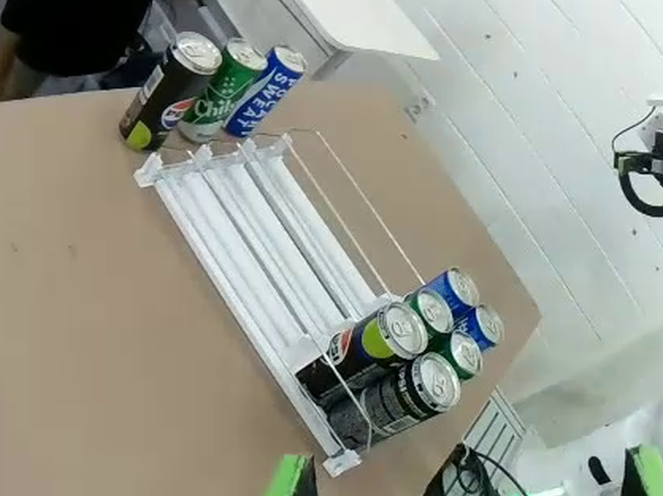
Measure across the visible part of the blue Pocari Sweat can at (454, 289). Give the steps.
Actual span ≈ 5.1 cm
Edges: (440, 274), (472, 308)
Span in the image = sqrt((472 - 440)^2 + (308 - 274)^2) = 47 px
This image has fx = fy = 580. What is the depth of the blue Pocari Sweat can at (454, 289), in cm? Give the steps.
Distance from the camera = focal length * actual span / span in the image = 580 * 5.1 / 47 = 62.9 cm
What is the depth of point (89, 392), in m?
0.419
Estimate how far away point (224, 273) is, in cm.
58.0
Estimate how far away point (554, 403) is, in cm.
220.6
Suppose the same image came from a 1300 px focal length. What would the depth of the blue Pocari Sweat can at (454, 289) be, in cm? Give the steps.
Distance from the camera = focal length * actual span / span in the image = 1300 * 5.1 / 47 = 141.1 cm
